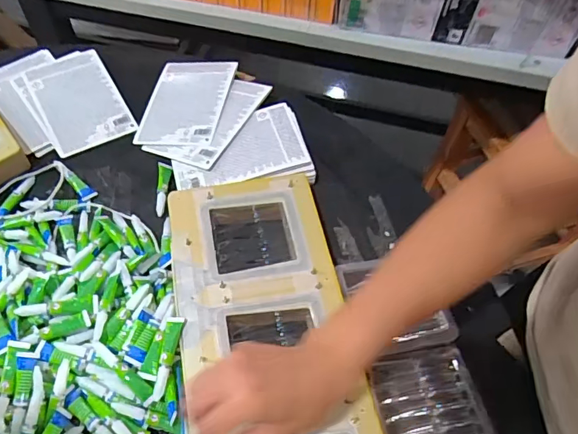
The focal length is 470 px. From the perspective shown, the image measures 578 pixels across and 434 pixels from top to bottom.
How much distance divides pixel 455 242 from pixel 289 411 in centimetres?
18.6

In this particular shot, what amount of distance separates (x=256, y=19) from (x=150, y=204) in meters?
0.386

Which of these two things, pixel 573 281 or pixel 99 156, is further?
pixel 99 156

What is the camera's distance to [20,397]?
0.396 m

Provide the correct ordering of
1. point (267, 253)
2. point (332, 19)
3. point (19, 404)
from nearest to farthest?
1. point (19, 404)
2. point (267, 253)
3. point (332, 19)

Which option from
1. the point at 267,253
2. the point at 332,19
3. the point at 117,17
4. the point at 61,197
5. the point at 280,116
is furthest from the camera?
the point at 117,17

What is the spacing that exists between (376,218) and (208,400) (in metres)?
0.340

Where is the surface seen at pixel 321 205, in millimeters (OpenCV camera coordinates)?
(38, -13, 601)

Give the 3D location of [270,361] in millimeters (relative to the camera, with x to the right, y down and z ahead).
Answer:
(-14, 111, 354)

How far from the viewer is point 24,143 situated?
0.620 metres

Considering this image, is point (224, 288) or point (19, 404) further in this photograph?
point (224, 288)

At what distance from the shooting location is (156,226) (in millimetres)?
561

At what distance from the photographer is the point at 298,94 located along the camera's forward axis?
1.454 meters

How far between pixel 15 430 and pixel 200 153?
0.381m

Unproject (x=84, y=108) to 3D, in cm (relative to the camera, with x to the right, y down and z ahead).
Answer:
(-29.5, -15.5, 66.4)

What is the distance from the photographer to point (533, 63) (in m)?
0.760

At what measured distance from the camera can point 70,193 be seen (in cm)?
58.8

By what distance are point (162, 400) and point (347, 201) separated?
0.326 m

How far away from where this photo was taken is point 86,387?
418mm

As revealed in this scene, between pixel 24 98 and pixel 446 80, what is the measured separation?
64.7cm

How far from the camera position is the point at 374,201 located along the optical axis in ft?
2.009

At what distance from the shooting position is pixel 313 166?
1.958 feet

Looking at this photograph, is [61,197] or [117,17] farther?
[117,17]
